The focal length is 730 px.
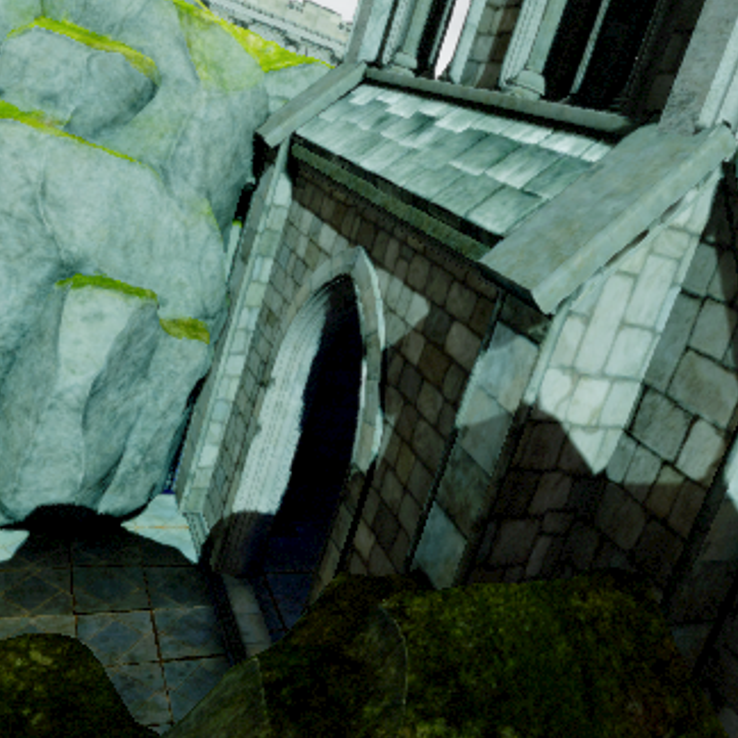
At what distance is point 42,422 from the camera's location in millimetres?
9460

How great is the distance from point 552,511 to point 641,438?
872mm

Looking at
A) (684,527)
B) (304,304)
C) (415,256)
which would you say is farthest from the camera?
(304,304)

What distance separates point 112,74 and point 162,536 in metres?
6.75

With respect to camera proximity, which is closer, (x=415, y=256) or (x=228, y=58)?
(x=415, y=256)

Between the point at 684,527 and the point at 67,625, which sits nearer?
the point at 684,527

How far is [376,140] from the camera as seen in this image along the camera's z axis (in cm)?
849

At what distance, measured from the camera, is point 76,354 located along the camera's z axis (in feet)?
30.2

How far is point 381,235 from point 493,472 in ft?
12.1

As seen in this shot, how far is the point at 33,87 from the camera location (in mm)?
9353

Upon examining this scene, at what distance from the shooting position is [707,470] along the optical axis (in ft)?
15.6

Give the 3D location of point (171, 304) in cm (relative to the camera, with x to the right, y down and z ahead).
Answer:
(-266, -96, 1047)

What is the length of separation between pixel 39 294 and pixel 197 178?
2.47 meters

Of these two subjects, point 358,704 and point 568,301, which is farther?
point 568,301

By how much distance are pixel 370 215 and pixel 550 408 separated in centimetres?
406

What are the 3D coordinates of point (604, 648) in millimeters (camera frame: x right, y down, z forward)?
(1314, 1515, 4029)

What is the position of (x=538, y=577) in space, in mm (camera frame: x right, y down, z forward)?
(1361, 1611, 5777)

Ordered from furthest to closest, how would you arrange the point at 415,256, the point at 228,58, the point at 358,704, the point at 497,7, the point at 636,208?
the point at 228,58, the point at 497,7, the point at 415,256, the point at 636,208, the point at 358,704

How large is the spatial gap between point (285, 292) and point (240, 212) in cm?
242

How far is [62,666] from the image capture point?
494cm

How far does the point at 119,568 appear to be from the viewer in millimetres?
10967

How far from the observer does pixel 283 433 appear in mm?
10345

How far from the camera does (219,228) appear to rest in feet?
35.1
